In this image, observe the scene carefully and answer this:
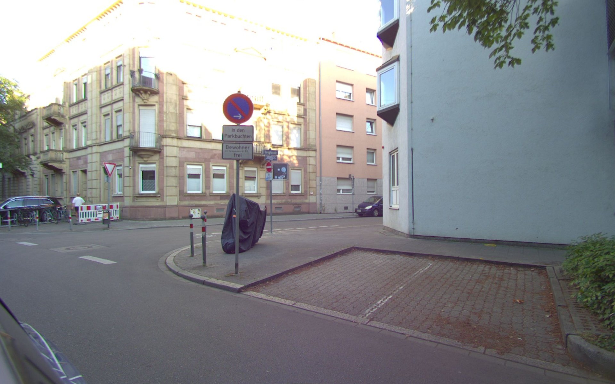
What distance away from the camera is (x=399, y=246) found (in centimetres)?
854

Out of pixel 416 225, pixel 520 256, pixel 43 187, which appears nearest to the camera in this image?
pixel 520 256

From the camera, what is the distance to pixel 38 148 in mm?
29286

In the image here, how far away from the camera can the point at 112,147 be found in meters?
21.4

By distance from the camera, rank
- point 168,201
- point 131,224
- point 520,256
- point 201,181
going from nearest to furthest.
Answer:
point 520,256
point 131,224
point 168,201
point 201,181

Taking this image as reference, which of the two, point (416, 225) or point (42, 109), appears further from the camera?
point (42, 109)

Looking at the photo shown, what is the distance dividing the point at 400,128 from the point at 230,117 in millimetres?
6794

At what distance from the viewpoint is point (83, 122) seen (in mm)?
24136

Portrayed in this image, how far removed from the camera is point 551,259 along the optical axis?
264 inches

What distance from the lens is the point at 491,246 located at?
837cm

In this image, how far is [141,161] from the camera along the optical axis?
64.3 feet

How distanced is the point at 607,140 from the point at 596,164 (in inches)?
22.7

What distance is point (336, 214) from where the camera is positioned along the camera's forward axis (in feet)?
86.9

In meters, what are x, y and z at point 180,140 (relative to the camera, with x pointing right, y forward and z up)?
(-7.87, 20.52, 3.16)

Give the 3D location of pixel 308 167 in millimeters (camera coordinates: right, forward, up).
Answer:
(466, 25768, 1868)

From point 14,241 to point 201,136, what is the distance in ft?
37.7

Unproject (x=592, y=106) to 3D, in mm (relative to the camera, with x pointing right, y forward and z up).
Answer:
(6868, 7566, 1937)

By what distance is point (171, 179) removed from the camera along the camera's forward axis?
20.0 meters

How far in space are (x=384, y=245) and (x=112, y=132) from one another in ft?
67.2

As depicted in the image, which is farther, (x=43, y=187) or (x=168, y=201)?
(x=43, y=187)

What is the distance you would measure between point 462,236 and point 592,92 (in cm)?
454

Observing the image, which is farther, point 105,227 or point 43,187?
point 43,187

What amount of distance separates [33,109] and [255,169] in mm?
24289
